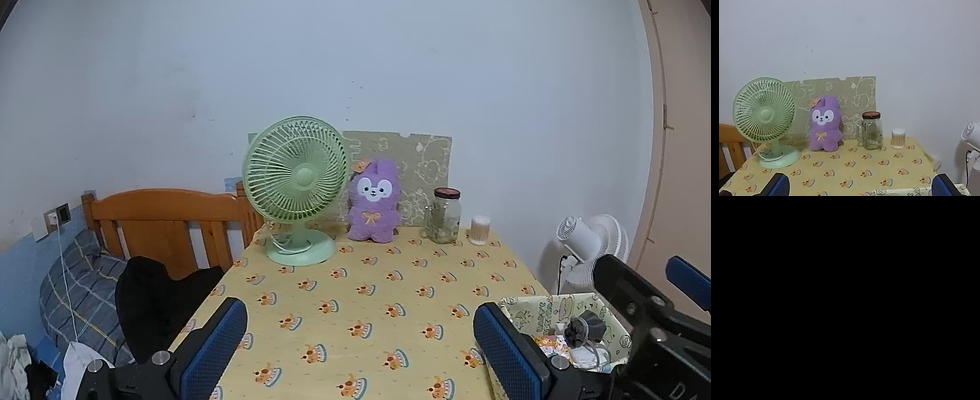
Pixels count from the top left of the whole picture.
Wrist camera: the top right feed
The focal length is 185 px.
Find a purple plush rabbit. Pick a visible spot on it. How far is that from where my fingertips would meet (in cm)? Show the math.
Where the fingertips would meet: pixel (861, 175), depth ~ 12.9 cm
Purple plush rabbit: pixel (825, 129), depth ~ 72.4 cm
Ahead = object depth - fingertip depth = 72.4 - 12.9 = 59.5 cm
Right of the fingertips ~ -13.8 cm
Down from the fingertips ~ -1.6 cm
Straight-line distance = sqrt(ahead**2 + right**2 + down**2) = sqrt(59.5**2 + (-13.8)**2 + (-1.6)**2) = 61.1 cm
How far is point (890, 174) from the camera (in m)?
0.56
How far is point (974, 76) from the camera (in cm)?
77.4
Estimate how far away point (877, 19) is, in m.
0.70
